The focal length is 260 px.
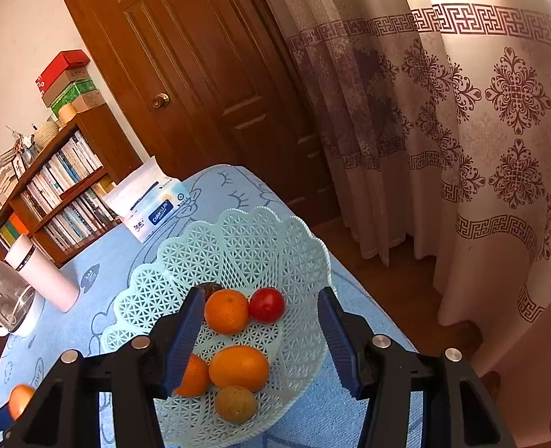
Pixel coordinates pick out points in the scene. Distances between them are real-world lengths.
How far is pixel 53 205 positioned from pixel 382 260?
1.643m

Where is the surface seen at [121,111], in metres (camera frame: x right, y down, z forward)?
(-0.706, -0.531, 0.944)

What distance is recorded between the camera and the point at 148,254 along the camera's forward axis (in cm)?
35.3

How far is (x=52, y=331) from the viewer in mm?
300

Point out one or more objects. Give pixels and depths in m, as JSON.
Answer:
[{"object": "red fruit", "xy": [267, 304], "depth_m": 0.192}]

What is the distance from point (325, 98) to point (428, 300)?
0.762 metres

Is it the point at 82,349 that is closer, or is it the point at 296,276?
the point at 296,276

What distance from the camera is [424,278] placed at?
83.8 cm

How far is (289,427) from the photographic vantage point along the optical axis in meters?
0.130

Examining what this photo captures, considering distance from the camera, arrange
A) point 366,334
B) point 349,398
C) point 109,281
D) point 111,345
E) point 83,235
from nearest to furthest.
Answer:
point 366,334
point 349,398
point 111,345
point 109,281
point 83,235

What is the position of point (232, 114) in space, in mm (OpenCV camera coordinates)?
(-183, -477, 1027)

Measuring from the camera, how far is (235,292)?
0.669 feet

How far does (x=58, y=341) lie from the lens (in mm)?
275

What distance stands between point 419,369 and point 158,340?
89 millimetres

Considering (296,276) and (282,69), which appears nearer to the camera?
(296,276)

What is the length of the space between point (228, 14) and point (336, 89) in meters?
0.609

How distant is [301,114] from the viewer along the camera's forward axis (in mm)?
1054

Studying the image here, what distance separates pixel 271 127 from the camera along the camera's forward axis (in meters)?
1.075
